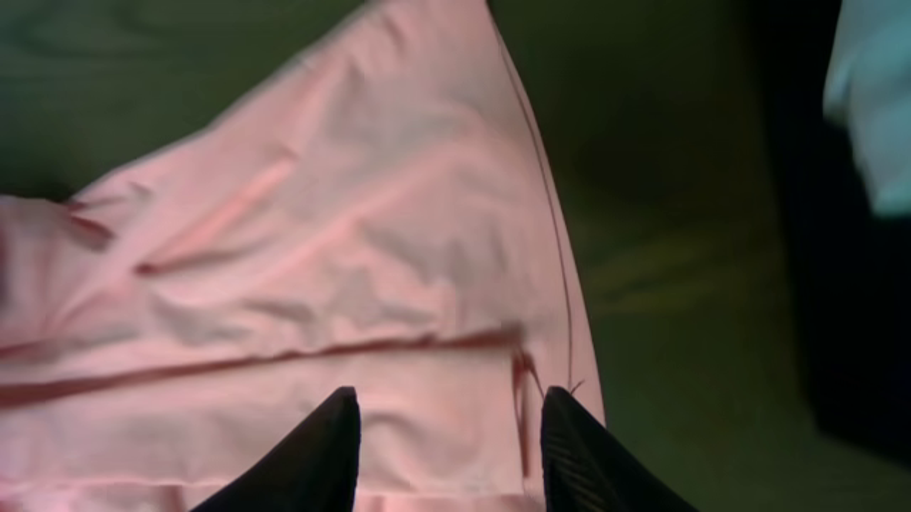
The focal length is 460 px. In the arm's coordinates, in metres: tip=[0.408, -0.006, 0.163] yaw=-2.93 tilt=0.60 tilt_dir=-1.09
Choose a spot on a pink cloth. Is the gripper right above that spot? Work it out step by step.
Pink cloth: pixel (323, 251)
Where the gripper would land: (507, 360)
Gap right in the image ~ -0.112 m
Gap up in the image ~ 0.065 m
Image right, in the arm's axes = (cos(yaw), sin(yaw)) = (cos(-2.93), sin(-2.93)) = (-0.978, -0.210)
Image up, in the arm's axes = (-sin(yaw), cos(yaw)) = (0.210, -0.978)
Move = gap right * image right + gap up * image up = -0.112 * (-0.978, -0.210) + 0.065 * (0.210, -0.978) = (0.123, -0.040) m
Goal = tip + move = (0.408, -0.006) + (0.123, -0.040) = (0.531, -0.046) m
Length of the move = sqrt(0.123**2 + (-0.040)**2) = 0.129 m
Lined up (within 0.02 m)? 0.129 >= 0.02, so no
